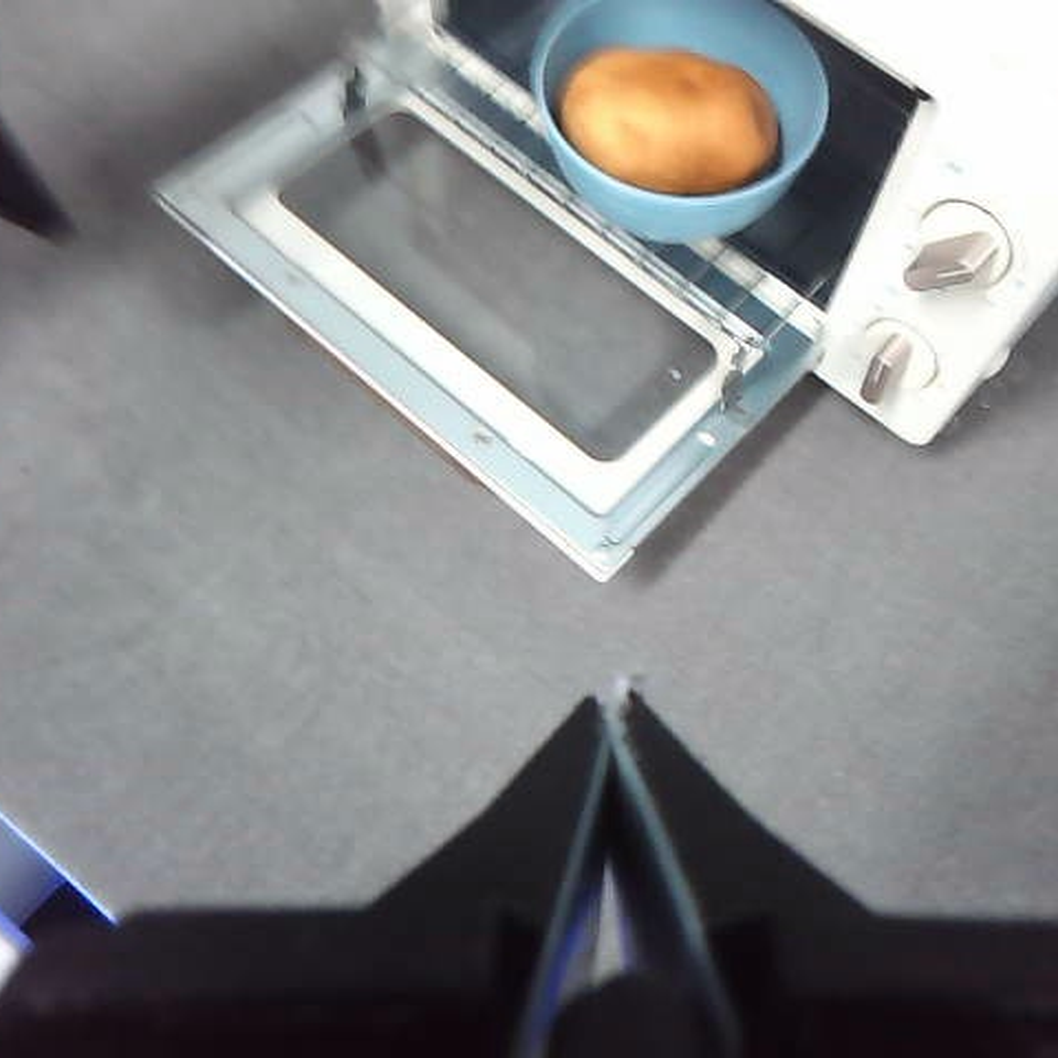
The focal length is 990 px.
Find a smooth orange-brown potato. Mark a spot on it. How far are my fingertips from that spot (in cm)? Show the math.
Where the fingertips would meet: at (618, 717), depth: about 13.4 cm
Smooth orange-brown potato: at (677, 122), depth: about 40.1 cm
Forward = object depth - fingertip depth = 40.1 - 13.4 = 26.7 cm
Right of the fingertips: about 2.4 cm
Down from the fingertips: about -18.8 cm
Total distance = sqrt(forward^2 + right^2 + down^2) = sqrt(26.7^2 + 2.4^2 + (-18.8)^2) = 32.7 cm
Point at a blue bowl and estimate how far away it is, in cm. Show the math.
Location: (746, 34)
Opposite edges: (545, 121), (825, 121)
Size in pixels = 825 - 545 = 280 px
Actual size: about 11.7 cm
Depth = focal length * actual size / size in pixels = 990 * 11.7 / 280 = 41.4 cm
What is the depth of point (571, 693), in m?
0.451
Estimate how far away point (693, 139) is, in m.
0.403
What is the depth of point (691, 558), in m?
0.482
